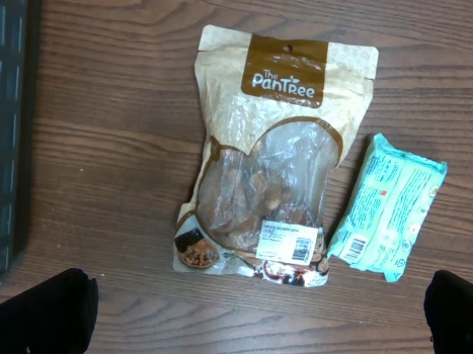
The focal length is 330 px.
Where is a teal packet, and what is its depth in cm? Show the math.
Pixel: (401, 177)
Opposite edges: (359, 269), (410, 152)
Apparent size = √((410 - 359)² + (269 - 152)²) = 128 px
Actual size ≈ 11.8 cm
Depth = focal length · actual size / apparent size = 330 · 11.8 / 128 = 30.4 cm
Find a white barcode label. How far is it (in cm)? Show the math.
Pixel: (353, 249)
Opposite edges: (347, 261), (362, 237)
Apparent size = √((362 - 347)² + (261 - 237)²) = 28 px
Actual size ≈ 2.7 cm
Depth = focal length · actual size / apparent size = 330 · 2.7 / 28 = 31.8 cm
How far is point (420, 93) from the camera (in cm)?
31.4
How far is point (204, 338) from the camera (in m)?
0.34
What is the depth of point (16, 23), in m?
0.24
